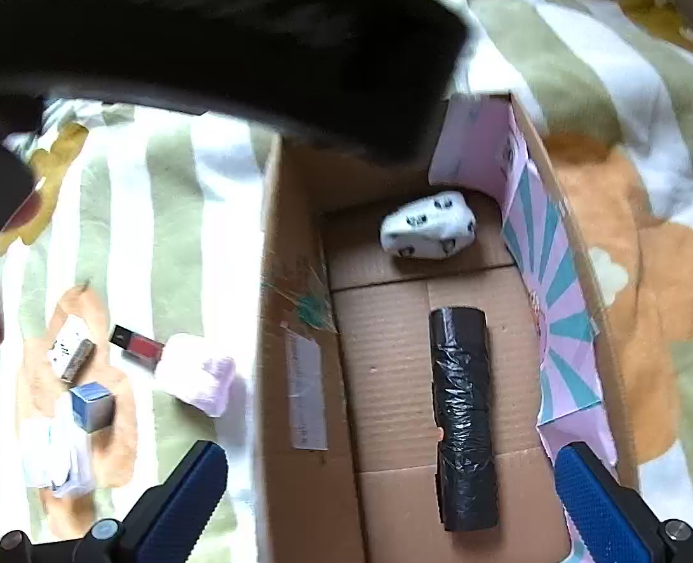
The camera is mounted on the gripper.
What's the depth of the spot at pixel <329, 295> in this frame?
Depth: 29.0 centimeters.

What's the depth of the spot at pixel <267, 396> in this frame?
Depth: 18.8 centimeters.

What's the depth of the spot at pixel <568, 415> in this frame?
Depth: 17.3 centimeters.

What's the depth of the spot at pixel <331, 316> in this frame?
Depth: 27.7 centimeters.

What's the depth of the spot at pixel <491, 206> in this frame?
Depth: 31.1 centimeters.

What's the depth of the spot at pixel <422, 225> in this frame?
Depth: 28.5 centimeters.

